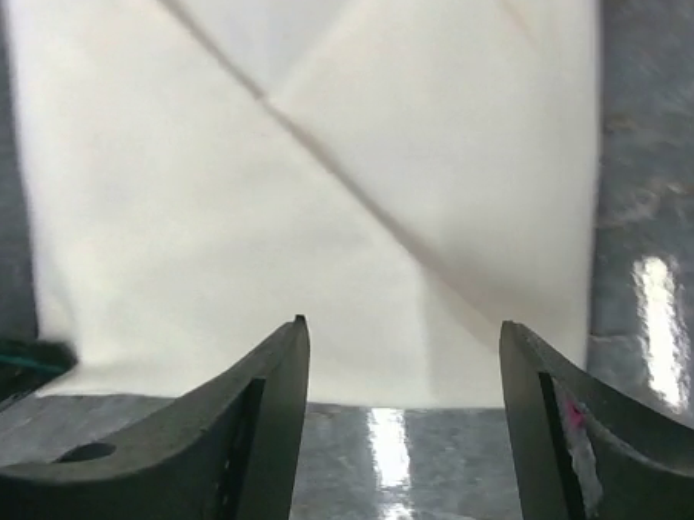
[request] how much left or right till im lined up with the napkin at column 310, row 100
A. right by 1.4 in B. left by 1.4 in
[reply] B
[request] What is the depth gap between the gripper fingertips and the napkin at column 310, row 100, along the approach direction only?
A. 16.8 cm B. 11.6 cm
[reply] B
